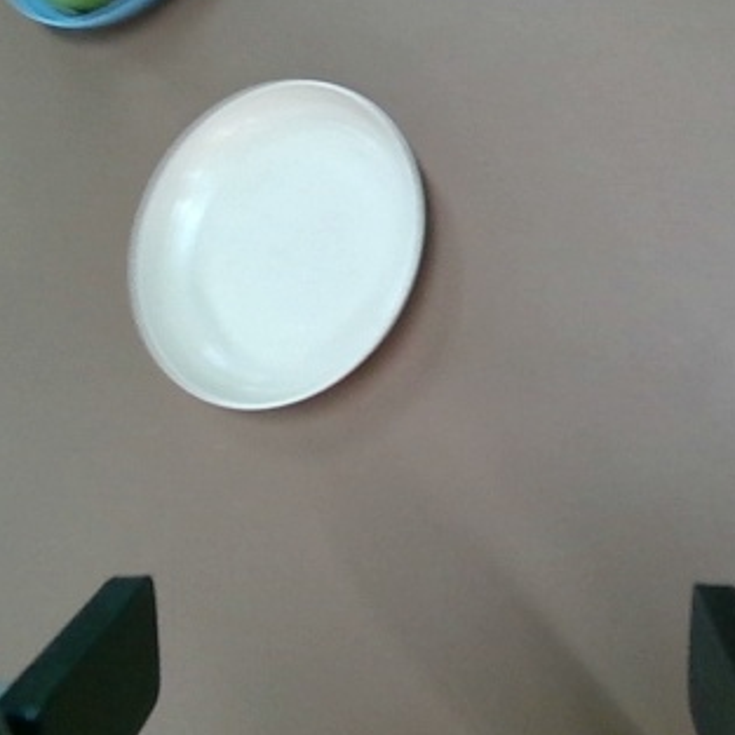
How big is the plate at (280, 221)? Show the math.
Actual span ≈ 19.9 cm
Edge pixels: (199, 397), (352, 93)
Span in pixels = √((352 − 199)² + (397 − 93)²) = 340 px
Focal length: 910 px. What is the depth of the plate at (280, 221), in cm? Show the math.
Distance from the camera = focal length × actual span / span in pixels = 910 × 19.9 / 340 = 53.3 cm
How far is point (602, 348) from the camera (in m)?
0.466
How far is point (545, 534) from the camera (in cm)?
45.5
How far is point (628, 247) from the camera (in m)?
0.473
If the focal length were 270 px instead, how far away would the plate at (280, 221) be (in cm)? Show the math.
Distance from the camera = focal length × actual span / span in pixels = 270 × 19.9 / 340 = 15.8 cm
